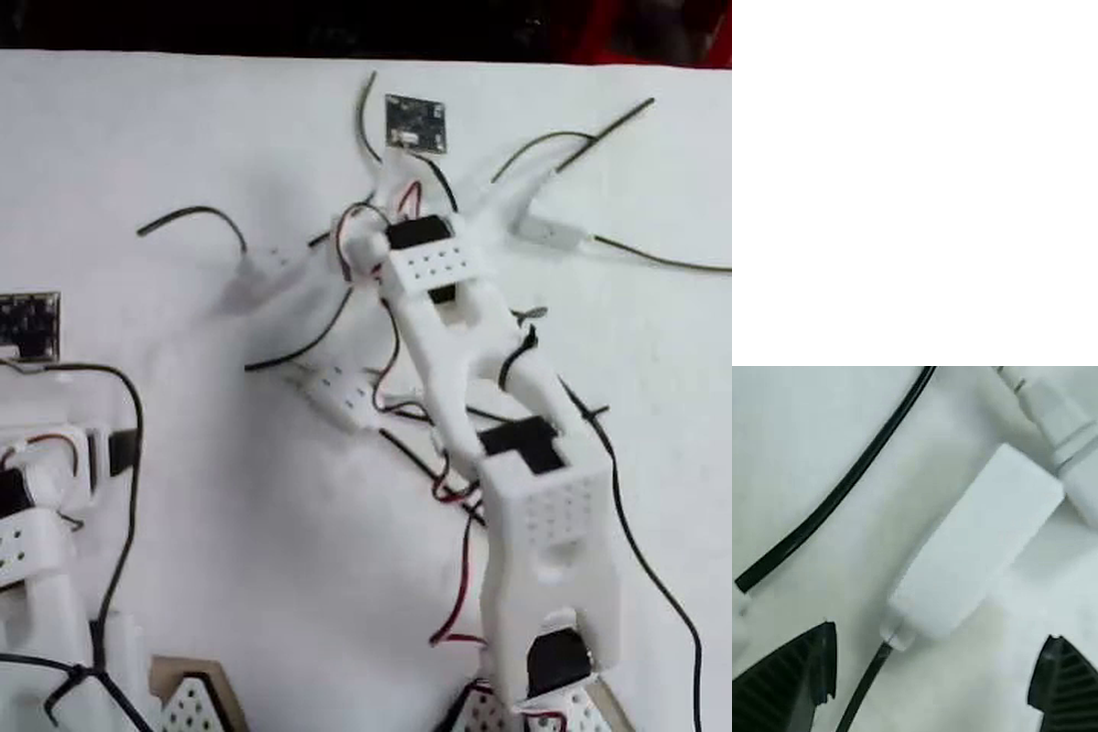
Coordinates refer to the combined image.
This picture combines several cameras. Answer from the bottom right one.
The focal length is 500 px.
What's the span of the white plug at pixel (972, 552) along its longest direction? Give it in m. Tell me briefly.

Somewhere around 0.052 meters.

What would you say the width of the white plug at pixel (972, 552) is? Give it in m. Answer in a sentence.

It measures about 0.020 meters.

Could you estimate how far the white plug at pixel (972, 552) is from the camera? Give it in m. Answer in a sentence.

I'd estimate 0.125 meters.

